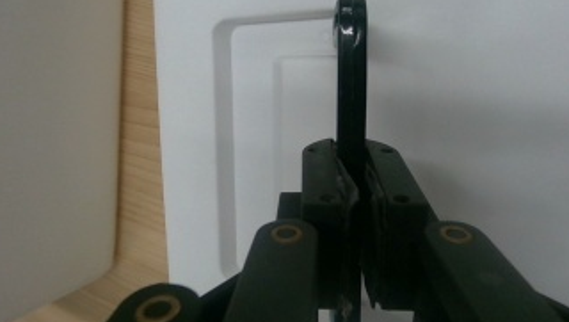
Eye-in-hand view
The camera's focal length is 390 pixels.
the spot at pixel 96,96 ↔ the spot at pixel 93,187 distance (cm):
5.3
the spot at pixel 479,161 depth estimate (cm):
14.8
the spot at pixel 340,249 distance to camera (cm):
8.0
closer to viewer the spot at pixel 4,225 vs the spot at pixel 134,63:
spot at pixel 4,225
